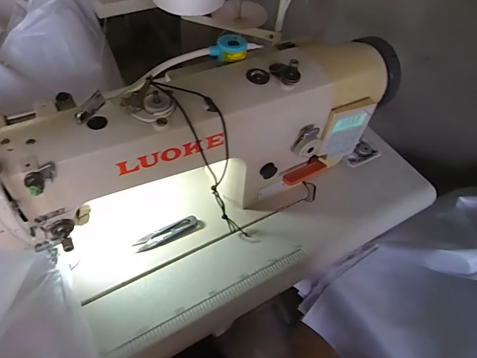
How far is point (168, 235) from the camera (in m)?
0.520
